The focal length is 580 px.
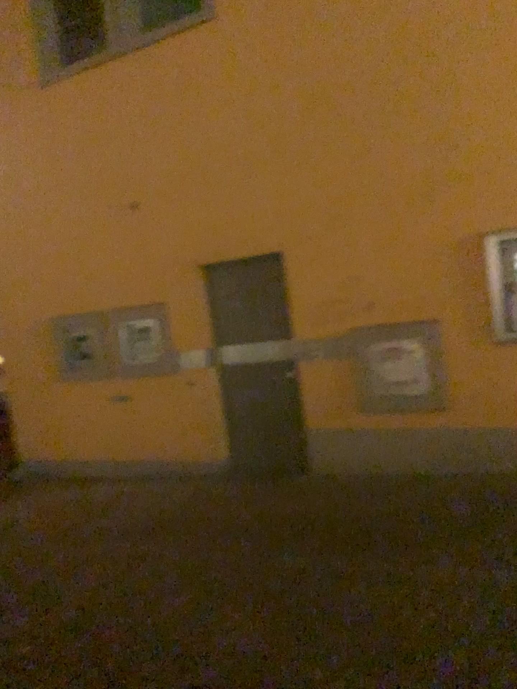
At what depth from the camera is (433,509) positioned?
3.99m

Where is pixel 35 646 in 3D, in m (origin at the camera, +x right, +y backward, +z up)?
(-1.14, -2.98, -1.58)

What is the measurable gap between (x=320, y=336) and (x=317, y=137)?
1.65m

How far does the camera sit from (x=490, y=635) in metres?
2.55

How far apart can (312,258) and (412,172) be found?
1.05 m

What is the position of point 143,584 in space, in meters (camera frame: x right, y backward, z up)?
(-0.70, -3.54, -1.50)

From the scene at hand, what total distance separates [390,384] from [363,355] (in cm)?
32

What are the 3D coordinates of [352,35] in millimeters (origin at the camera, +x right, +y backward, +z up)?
(749, -4570, 2370)

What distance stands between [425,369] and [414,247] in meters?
0.95

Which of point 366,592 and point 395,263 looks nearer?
point 366,592

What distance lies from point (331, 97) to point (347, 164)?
0.56 meters

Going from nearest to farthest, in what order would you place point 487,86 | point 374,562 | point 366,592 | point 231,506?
point 366,592 < point 374,562 < point 487,86 < point 231,506

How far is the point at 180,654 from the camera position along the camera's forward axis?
272 centimetres

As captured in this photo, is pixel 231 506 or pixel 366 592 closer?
pixel 366 592

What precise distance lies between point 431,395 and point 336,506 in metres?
1.14

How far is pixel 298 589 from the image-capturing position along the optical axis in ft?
10.4

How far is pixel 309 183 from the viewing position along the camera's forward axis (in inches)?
192

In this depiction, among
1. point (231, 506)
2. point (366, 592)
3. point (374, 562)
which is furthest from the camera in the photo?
point (231, 506)

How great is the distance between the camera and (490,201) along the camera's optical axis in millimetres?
4262

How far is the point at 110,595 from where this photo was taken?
3.45 m

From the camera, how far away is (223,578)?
3455 millimetres

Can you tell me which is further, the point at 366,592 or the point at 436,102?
the point at 436,102

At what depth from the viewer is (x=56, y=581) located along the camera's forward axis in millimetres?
3770
